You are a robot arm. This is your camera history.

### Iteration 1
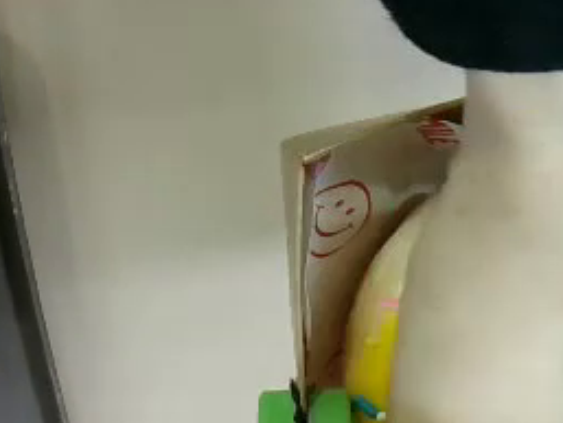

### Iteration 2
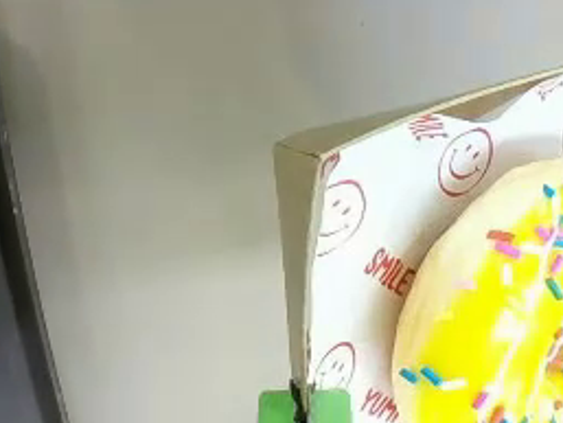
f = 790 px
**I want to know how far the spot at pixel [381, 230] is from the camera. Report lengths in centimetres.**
15.6cm

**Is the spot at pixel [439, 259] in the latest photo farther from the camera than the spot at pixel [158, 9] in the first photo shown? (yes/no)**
no

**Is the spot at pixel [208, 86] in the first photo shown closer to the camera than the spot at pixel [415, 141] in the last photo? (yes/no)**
no

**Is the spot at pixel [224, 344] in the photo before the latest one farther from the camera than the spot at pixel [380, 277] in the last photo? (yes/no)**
yes

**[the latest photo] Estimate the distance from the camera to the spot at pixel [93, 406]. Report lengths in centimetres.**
41.3cm

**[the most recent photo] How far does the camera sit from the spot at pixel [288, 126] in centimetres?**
38.1cm

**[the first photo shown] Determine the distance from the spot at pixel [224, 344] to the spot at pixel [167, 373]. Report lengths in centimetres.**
3.4cm

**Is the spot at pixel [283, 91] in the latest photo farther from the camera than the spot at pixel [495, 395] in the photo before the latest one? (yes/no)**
yes

